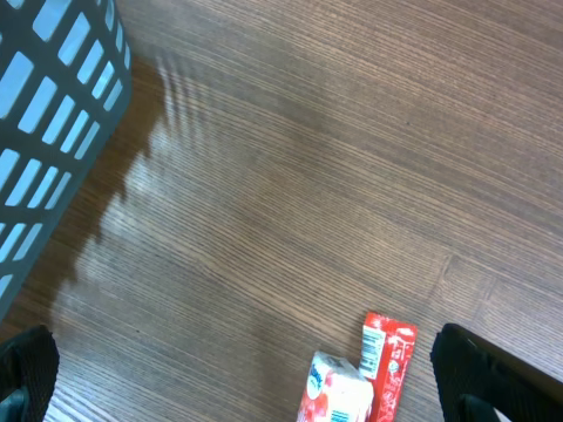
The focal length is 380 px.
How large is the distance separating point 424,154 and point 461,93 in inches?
2.31

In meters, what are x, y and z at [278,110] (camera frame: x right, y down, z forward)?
(-0.003, -0.078, 0.297)

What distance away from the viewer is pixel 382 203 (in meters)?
0.295

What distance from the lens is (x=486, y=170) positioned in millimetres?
305

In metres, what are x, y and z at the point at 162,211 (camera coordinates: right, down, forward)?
(-0.090, 0.000, 0.281)

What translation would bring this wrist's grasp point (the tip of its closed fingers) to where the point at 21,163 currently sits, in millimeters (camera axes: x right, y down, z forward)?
(-114, -57, 75)

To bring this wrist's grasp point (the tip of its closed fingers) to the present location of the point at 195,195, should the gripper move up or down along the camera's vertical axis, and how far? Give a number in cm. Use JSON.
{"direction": "up", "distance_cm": 4.6}

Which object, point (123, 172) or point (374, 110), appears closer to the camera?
point (123, 172)

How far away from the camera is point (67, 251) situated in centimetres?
27.1

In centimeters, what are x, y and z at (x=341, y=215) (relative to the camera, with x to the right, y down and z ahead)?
(4.5, 0.3, 29.2)

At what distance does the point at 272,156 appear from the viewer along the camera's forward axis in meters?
0.292

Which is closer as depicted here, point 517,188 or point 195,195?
point 195,195

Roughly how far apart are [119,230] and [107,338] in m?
0.080

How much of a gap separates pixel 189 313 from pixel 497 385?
0.756 ft

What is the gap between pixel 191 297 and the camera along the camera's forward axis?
0.276 meters

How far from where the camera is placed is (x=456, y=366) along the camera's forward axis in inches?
3.51

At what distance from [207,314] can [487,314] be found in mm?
206

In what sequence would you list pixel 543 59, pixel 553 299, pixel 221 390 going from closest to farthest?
pixel 221 390 → pixel 553 299 → pixel 543 59

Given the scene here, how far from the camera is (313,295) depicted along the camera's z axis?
0.284 meters

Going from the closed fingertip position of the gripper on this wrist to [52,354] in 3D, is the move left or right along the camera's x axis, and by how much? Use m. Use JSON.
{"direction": "left", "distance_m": 0.047}

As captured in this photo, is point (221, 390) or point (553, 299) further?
point (553, 299)

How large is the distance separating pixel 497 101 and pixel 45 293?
1.237 feet

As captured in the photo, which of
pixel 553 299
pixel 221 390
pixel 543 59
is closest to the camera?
pixel 221 390

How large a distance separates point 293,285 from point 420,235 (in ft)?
0.336

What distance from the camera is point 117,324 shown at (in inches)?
10.60

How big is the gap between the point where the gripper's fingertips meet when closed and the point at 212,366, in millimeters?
198

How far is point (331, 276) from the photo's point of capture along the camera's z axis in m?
0.286
